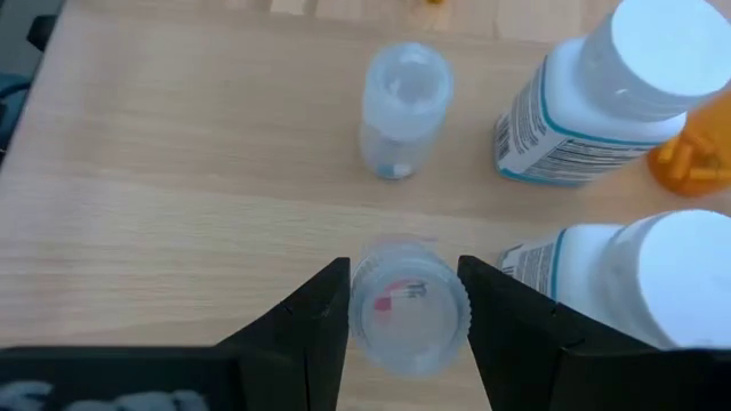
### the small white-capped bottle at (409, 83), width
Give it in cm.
3.1 centimeters

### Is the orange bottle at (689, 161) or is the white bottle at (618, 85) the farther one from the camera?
the orange bottle

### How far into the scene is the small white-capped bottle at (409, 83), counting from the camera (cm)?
13.2 centimeters

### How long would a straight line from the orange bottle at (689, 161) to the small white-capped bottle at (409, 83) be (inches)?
5.7 inches

